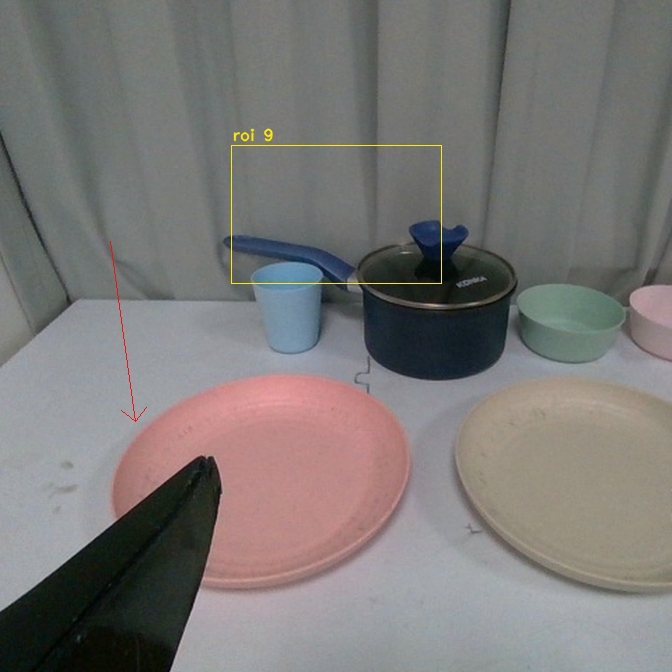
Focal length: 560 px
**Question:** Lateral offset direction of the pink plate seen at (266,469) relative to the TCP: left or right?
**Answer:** left

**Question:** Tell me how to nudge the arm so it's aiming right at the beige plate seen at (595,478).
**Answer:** 0.161 m to the right and 0.248 m down

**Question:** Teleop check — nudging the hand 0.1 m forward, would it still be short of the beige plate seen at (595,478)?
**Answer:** yes

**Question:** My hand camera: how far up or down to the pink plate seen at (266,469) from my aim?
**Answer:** 0.252 m down

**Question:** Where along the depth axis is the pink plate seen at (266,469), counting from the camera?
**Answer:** about 0.462 m

